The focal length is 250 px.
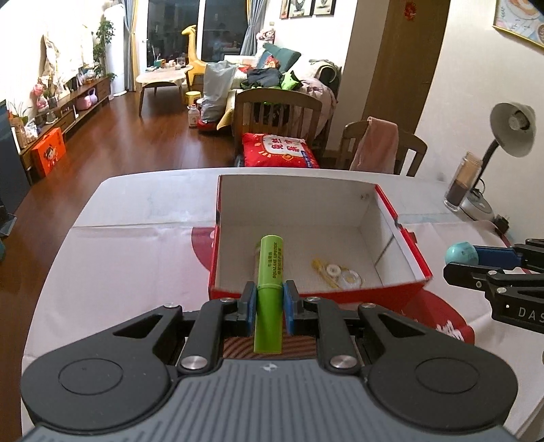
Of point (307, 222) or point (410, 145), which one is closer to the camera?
point (307, 222)

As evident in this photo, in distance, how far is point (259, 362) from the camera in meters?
0.060

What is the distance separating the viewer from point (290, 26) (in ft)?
8.881

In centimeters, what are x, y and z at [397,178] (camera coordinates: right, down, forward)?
(38.5, -14.5, 68.4)

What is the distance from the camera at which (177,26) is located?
3.176m

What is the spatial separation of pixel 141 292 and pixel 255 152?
89.0 centimetres

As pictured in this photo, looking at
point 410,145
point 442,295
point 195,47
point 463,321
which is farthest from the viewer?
point 195,47

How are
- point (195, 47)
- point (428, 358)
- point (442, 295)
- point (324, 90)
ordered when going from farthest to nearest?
1. point (195, 47)
2. point (324, 90)
3. point (442, 295)
4. point (428, 358)

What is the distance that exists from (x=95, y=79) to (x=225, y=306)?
14.400 ft

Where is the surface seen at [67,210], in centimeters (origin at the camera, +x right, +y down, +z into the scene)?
(-146.6, -11.8, 142.2)

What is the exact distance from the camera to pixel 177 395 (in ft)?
0.151

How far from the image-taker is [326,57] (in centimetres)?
194.4

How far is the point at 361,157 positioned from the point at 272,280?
40.44 inches

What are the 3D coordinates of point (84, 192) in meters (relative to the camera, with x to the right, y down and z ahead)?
(-1.437, -0.266, 1.586)

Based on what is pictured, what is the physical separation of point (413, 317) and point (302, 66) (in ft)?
7.445

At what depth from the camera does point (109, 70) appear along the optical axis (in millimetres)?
3062

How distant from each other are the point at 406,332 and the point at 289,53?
318.4 cm

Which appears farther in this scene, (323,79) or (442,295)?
(323,79)

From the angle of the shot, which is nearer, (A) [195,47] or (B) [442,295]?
(B) [442,295]

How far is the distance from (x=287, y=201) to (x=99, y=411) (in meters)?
0.413

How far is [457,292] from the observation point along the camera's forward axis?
0.390m

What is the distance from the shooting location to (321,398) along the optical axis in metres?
0.047

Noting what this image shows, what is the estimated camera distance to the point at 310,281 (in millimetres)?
386
